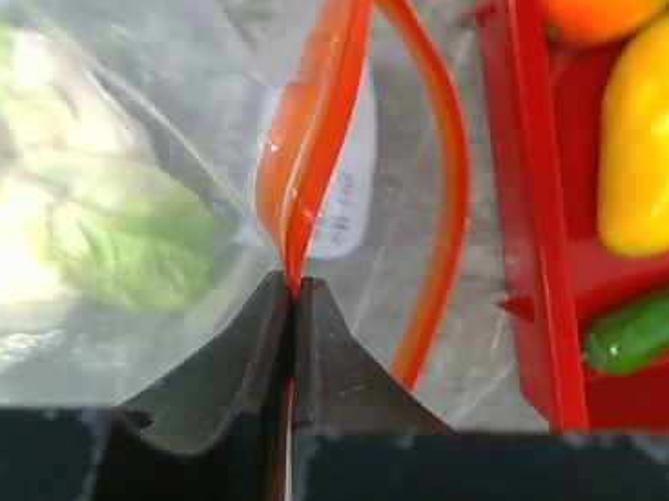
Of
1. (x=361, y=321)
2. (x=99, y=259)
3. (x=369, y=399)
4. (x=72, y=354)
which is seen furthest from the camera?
(x=361, y=321)

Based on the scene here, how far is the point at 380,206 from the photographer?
356mm

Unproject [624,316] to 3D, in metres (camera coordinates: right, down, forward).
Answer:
(0.148, 0.033, 0.368)

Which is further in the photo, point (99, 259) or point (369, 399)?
point (99, 259)

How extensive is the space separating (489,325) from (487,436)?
0.355m

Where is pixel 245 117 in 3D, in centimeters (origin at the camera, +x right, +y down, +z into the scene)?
(-4.2, -6.3, 33.5)

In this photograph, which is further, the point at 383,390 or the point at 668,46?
the point at 668,46

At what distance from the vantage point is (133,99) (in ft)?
1.058

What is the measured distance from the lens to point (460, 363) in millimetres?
379

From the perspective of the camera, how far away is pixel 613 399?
1.201 ft

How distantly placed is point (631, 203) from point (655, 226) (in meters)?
0.016

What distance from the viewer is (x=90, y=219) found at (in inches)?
11.80

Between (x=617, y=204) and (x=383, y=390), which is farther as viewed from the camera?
(x=617, y=204)

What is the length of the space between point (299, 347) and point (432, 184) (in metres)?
0.264

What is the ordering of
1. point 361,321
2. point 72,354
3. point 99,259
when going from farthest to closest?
point 361,321 → point 72,354 → point 99,259

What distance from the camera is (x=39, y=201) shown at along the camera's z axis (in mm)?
292

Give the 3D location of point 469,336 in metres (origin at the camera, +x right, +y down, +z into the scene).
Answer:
(0.070, 0.044, 0.378)

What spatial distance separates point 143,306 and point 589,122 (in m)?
0.241

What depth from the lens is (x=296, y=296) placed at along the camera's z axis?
0.431 feet

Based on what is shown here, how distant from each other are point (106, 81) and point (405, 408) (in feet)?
0.907

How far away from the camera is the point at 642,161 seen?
1.081ft

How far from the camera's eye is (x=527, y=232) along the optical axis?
0.301 metres

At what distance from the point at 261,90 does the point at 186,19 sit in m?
0.047
